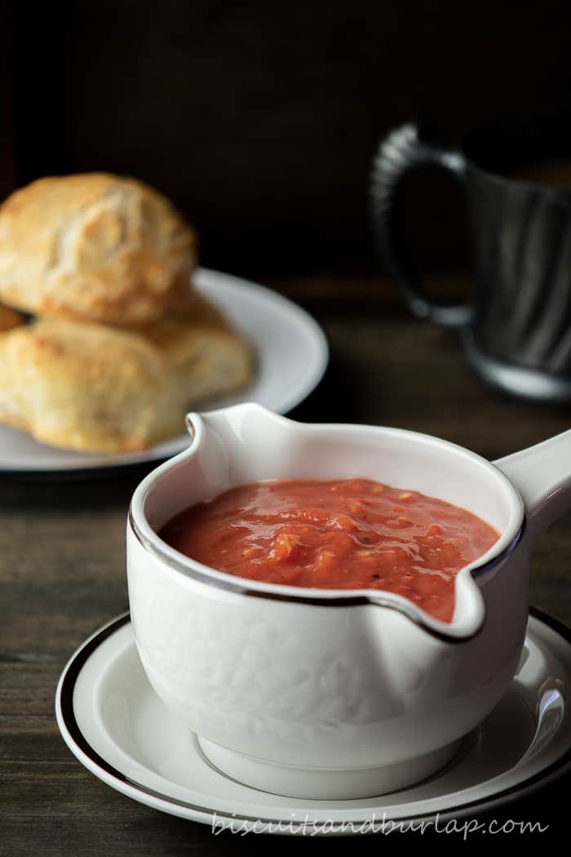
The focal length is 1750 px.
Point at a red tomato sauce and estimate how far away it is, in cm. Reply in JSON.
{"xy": [336, 538], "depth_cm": 47.8}
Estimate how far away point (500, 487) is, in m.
0.49
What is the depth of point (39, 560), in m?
0.63
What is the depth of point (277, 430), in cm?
52.1
